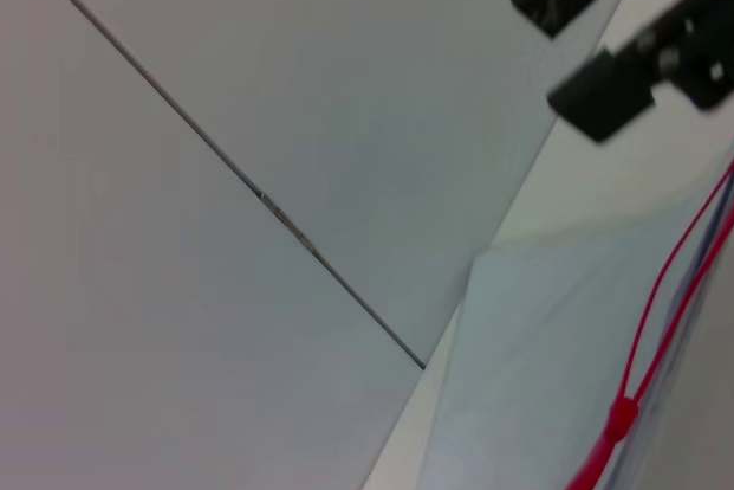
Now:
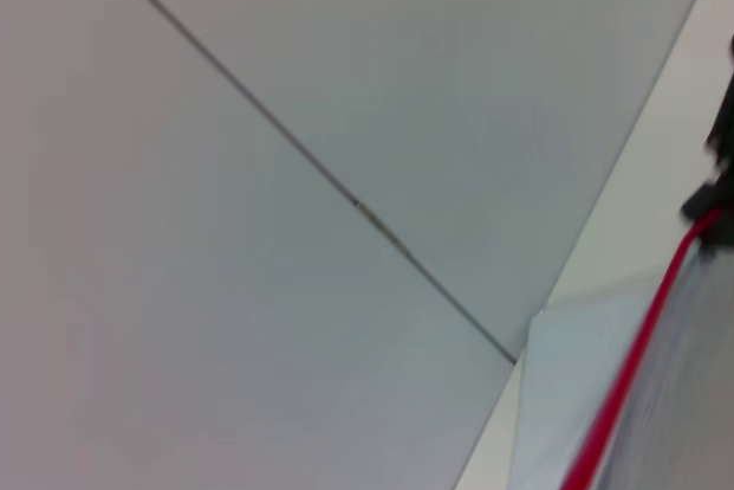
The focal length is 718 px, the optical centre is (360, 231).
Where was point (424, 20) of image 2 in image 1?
[340, 3]
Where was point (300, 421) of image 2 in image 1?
[189, 431]
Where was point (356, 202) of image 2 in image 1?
[259, 194]
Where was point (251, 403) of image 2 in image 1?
[131, 411]
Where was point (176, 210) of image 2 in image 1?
[48, 195]
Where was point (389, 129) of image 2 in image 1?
[298, 117]
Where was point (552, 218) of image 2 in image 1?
[469, 218]
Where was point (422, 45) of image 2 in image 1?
[337, 29]
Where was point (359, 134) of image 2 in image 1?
[265, 120]
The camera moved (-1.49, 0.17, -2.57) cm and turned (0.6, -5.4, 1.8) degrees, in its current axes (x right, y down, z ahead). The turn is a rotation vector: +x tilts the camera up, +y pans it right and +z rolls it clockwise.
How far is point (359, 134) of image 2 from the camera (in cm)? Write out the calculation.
Same point in image 1: (265, 120)
Lens distortion: small
Corrected for the turn = (265, 120) rotated by (-0.6, 5.4, -1.8) degrees = (330, 131)
Shift in x = 330 − 359 = -29 px
Pixels from centre = 330 − 360 = -30 px
Depth = (focal length × move right − pixels from centre × move ahead) ÷ shift = (718 × (-1.49) − (-30) × (-2.57)) ÷ (-29) = (-1069.82 − 77.1) ÷ (-29) = -1146.92 ÷ (-29) = 39.5 cm
